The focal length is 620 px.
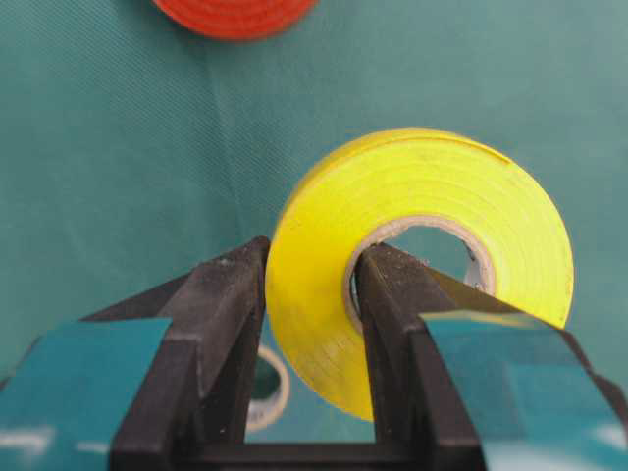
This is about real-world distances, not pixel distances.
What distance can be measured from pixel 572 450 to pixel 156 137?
206 millimetres

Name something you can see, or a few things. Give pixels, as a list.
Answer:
- yellow tape (423, 255)

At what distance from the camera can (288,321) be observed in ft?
0.466

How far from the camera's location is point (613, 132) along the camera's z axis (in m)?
0.246

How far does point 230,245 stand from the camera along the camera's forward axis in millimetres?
252

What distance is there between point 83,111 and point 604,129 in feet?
0.670

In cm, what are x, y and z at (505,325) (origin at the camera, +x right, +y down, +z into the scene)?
(2.9, 1.4, 9.1)

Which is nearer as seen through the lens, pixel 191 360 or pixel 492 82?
pixel 191 360

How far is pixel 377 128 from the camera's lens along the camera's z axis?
245 mm

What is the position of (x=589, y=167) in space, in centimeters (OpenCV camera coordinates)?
(11.4, -2.5, 24.9)

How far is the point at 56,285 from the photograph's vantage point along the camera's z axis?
254mm

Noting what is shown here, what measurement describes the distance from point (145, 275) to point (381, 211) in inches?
5.79

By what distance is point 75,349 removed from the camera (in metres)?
0.085

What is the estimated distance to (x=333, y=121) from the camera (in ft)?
0.799

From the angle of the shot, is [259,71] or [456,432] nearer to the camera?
[456,432]

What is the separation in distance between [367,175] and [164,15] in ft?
0.461

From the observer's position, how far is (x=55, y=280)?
254 mm
